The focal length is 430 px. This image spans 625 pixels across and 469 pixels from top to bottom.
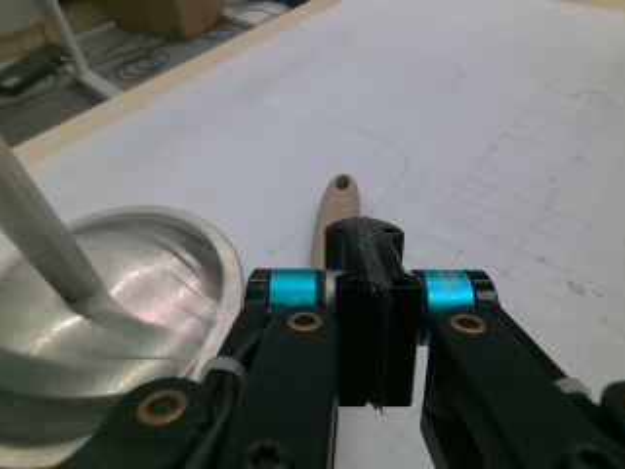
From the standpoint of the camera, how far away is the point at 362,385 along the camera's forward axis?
0.08 meters

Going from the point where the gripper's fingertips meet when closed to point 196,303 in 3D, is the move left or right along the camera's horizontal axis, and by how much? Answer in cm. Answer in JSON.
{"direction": "left", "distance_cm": 6.9}

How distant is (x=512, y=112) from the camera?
31.4 cm

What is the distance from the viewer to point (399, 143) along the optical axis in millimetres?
298

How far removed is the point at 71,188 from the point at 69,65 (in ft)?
6.70

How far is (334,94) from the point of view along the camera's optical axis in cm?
35.1

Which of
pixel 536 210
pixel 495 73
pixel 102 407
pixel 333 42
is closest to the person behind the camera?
pixel 102 407

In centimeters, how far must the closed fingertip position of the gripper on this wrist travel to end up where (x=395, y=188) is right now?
16.1

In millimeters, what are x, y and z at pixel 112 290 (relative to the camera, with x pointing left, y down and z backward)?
(101, 28, -215)

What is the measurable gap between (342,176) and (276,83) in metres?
0.16

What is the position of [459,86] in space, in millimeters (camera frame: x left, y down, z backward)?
(-121, -121, -345)

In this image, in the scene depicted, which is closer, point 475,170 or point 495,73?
point 475,170

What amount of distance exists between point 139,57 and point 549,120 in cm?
210.8

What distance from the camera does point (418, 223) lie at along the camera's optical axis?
243 mm

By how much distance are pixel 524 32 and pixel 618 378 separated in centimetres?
36.2

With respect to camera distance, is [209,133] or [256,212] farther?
[209,133]

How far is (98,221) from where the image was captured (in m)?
0.26

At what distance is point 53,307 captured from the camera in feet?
0.69

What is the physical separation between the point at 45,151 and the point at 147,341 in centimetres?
21.2

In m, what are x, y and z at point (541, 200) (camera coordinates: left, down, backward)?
(-0.136, -0.020, -0.248)

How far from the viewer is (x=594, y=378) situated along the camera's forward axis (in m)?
0.17

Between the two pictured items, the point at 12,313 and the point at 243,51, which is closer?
the point at 12,313

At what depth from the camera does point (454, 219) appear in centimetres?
24.2

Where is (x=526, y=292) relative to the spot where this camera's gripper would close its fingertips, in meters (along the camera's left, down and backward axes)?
(-0.094, 0.021, -0.092)

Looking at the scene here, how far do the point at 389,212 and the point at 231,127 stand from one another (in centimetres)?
14.9

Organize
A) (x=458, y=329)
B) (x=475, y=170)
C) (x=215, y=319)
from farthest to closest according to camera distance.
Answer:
(x=475, y=170)
(x=215, y=319)
(x=458, y=329)

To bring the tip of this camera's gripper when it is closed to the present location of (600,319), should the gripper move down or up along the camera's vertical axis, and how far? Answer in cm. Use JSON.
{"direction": "down", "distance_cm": 3.2}
